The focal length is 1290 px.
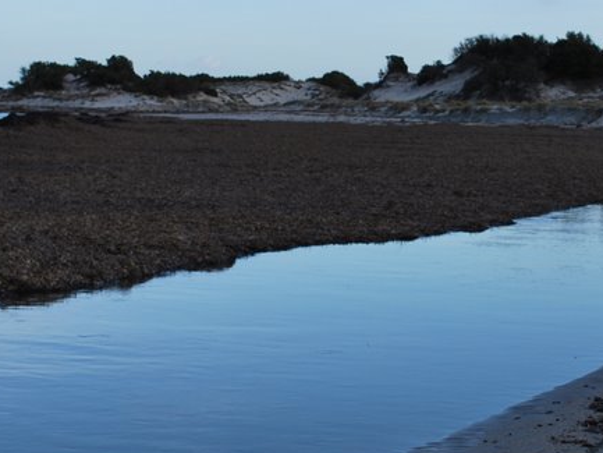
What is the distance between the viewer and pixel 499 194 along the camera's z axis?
30.6m

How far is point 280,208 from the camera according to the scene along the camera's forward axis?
2529cm

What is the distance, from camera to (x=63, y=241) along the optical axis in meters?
18.7

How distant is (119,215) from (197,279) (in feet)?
16.2

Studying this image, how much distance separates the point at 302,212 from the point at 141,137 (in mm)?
29149

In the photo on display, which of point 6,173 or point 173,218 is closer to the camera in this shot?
point 173,218

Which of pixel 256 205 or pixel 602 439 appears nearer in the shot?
pixel 602 439

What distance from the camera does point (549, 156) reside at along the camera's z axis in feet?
148

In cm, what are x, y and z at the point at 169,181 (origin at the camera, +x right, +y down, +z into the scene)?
(-296, -101, 2949)

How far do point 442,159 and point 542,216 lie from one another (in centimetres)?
1446

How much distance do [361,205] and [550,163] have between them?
16.3 meters

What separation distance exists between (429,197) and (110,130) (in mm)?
29553

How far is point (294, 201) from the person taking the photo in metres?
26.7

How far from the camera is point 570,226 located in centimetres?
2524

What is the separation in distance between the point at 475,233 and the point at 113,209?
259 inches

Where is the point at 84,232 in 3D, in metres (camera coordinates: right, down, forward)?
(-3.23, 0.07, 19.69)

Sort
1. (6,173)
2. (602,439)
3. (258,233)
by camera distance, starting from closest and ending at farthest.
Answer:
(602,439)
(258,233)
(6,173)

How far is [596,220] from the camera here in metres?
26.4

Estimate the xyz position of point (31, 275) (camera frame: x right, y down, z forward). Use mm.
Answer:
(-3311, 591, 16323)

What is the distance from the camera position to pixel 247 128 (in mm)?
69189

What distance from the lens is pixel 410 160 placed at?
4040 centimetres

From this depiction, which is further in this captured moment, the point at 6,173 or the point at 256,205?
the point at 6,173

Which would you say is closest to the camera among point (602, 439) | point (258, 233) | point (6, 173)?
point (602, 439)
